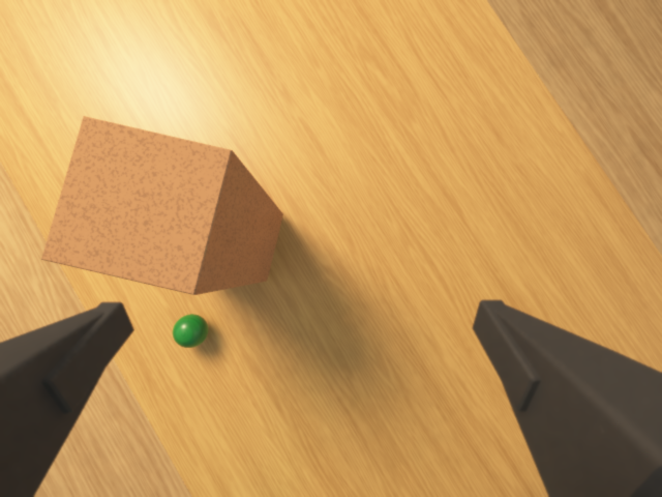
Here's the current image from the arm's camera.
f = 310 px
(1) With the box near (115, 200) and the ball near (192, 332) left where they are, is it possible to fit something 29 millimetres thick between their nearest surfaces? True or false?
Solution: True
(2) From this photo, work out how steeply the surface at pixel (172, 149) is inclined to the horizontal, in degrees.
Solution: 0
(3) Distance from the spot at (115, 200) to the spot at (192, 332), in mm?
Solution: 233
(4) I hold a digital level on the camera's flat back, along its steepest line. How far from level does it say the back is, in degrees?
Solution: 4
